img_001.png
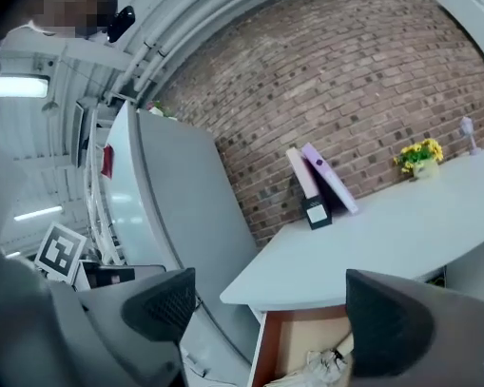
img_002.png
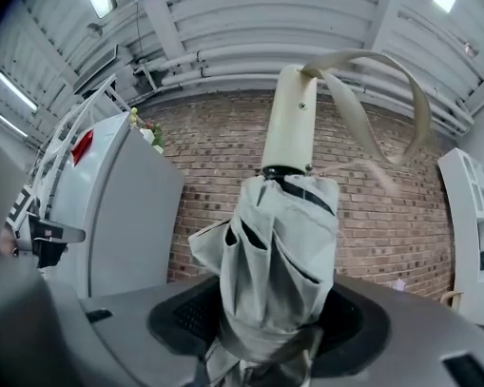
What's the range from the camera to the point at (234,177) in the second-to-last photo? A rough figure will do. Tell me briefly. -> It's about 102 cm away.
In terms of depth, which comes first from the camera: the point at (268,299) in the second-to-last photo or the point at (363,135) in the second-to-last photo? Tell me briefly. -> The point at (268,299) in the second-to-last photo is closer.
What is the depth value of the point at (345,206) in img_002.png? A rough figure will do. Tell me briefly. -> Around 81 cm.
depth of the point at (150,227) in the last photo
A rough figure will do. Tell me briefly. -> It's about 70 cm away.
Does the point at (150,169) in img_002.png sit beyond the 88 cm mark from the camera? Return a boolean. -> false
